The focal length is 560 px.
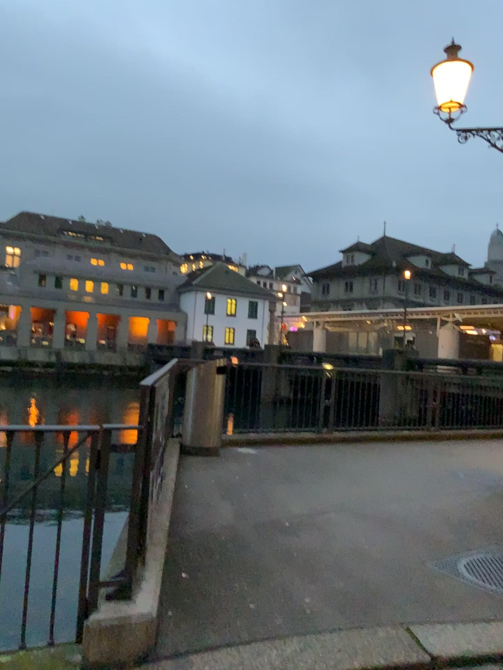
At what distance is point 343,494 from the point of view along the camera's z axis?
4.97m

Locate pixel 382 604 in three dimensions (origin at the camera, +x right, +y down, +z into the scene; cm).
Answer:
(72, 152, 305)

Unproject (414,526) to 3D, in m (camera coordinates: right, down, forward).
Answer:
(1.27, 1.54, 4.31)

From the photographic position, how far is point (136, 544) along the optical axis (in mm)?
2766

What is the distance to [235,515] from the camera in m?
4.28

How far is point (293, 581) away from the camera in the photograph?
10.7ft

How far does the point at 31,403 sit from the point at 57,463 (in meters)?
0.29

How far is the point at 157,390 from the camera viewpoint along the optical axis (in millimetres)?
2699

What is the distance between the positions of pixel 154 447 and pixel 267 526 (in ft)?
5.58

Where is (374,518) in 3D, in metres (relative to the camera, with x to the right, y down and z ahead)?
(0.99, 1.52, 4.43)

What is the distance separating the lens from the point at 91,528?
98.7 inches

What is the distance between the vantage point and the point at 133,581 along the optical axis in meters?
2.71

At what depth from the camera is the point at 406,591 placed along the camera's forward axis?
323cm

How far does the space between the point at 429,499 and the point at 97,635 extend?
336 cm

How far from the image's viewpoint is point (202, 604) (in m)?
2.92
